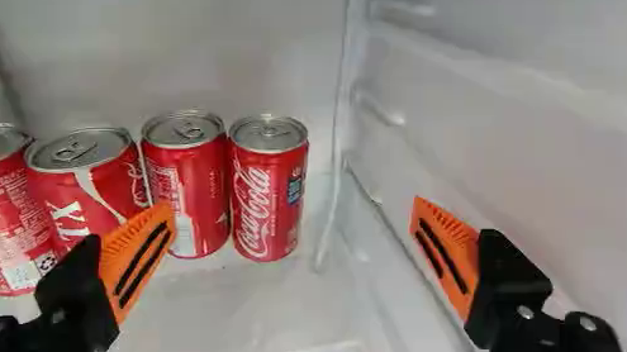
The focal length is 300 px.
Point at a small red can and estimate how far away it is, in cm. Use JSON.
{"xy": [269, 144], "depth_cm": 19.8}
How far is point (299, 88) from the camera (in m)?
0.311
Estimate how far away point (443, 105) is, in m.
0.201
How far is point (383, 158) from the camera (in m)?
0.282
